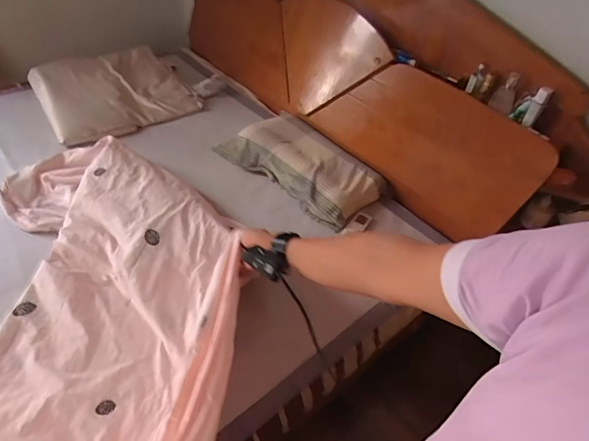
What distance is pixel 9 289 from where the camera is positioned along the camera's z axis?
46.81 inches

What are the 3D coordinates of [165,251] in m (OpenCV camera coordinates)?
(-0.371, 0.089, 1.177)

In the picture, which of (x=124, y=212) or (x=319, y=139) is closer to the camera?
(x=124, y=212)

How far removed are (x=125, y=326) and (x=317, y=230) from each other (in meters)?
0.649

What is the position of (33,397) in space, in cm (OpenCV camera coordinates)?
(-55.2, 37.5, 86.7)

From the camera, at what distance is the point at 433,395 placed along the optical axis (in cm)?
139.9

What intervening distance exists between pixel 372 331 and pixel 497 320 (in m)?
0.849

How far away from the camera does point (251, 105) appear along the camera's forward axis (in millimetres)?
2084

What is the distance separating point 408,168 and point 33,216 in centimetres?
125.6

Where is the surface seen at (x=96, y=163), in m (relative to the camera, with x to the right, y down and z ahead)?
(-0.706, -0.204, 1.460)

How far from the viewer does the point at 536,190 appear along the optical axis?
1.261m

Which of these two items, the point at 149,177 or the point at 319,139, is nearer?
the point at 149,177

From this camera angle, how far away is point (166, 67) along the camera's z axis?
2.615m

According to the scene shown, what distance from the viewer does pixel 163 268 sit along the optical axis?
115.4 cm

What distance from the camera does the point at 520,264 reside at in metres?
0.282

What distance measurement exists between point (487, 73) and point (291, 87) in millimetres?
1344

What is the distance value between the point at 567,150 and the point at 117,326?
4.630ft

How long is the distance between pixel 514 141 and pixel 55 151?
5.443 ft

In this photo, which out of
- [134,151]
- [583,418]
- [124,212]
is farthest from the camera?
[134,151]

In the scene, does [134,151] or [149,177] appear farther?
[134,151]

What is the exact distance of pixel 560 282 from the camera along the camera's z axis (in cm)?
24.1

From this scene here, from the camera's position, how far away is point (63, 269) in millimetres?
1128

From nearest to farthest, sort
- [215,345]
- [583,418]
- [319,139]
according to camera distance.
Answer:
[583,418] < [215,345] < [319,139]
